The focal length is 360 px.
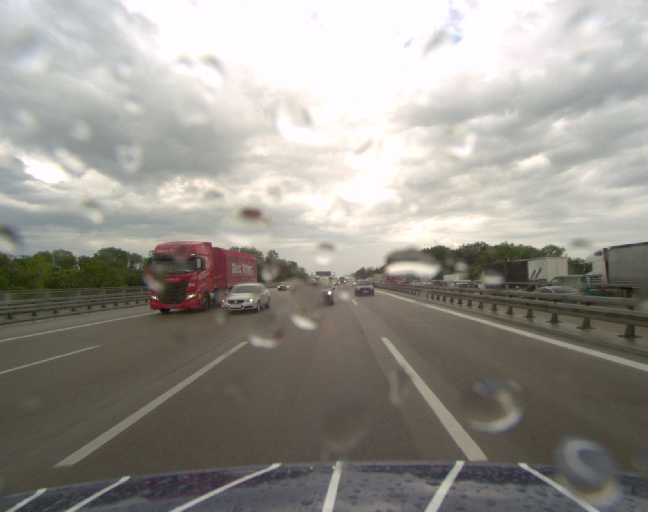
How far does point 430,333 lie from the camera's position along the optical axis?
1032cm

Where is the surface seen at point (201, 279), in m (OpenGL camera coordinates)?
(-6.38, -1.28, -18.94)

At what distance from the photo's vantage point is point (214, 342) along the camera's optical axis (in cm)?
987

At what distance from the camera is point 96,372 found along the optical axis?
688 centimetres

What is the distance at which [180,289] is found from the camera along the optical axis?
1843 centimetres

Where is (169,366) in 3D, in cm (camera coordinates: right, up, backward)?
(-309, -223, -716)

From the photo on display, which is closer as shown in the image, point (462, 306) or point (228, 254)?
point (462, 306)

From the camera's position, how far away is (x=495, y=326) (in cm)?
1111

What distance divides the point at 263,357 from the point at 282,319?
7.34m

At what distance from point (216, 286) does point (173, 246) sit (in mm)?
4792

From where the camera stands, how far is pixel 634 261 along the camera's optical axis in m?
22.4

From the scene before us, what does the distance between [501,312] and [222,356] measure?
11334 millimetres

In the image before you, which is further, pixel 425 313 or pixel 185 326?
pixel 425 313

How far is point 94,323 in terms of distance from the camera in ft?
53.1

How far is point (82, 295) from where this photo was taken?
23.4m

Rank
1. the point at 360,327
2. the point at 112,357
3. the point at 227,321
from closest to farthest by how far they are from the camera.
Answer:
1. the point at 112,357
2. the point at 360,327
3. the point at 227,321

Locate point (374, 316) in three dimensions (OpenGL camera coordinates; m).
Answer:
(2.23, -2.68, -15.39)

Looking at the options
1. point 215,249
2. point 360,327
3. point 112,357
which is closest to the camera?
point 112,357

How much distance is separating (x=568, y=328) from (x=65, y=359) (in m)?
12.8

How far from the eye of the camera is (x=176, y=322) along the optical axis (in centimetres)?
1503

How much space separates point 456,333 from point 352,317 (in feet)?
19.3

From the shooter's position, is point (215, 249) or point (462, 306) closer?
point (462, 306)

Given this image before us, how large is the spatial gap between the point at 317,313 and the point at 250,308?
326cm
